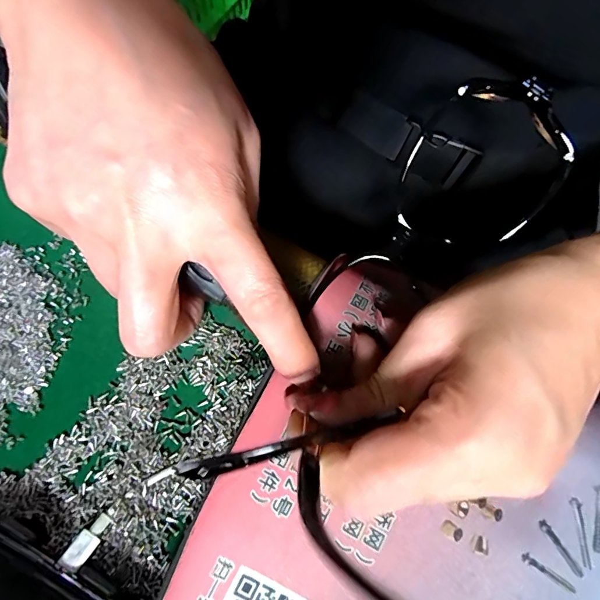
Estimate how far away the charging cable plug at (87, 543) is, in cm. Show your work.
Opposite edges: (107, 514), (63, 570)
Actual span ≈ 2.8 cm
Apparent span = √((107 − 63)² + (570 − 514)²) = 71 px
Focal length ≈ 420 px
Depth = focal length × actual span ÷ apparent span = 420 × 2.8 ÷ 71 = 16.6 cm
